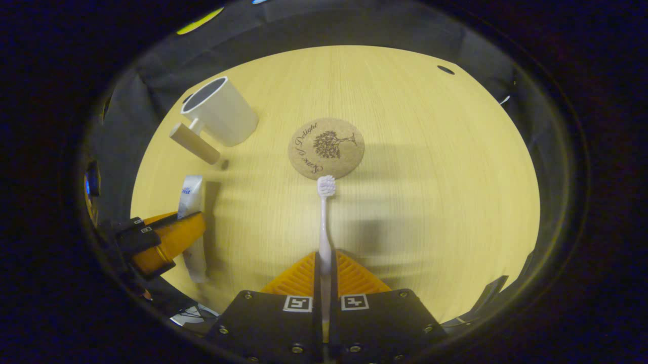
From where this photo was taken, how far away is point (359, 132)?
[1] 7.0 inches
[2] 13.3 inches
[1]
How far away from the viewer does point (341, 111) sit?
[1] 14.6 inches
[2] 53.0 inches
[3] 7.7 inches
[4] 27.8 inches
[3]
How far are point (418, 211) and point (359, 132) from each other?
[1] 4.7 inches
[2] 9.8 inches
[1]
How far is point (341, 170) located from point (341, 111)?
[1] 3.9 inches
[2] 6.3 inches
[1]
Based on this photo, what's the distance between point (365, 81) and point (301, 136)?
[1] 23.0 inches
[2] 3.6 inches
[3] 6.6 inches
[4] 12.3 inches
[3]
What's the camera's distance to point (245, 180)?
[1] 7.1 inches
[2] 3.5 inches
[1]
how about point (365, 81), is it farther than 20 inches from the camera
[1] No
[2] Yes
[1]
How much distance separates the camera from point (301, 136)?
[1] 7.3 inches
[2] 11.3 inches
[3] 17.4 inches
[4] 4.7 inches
[1]
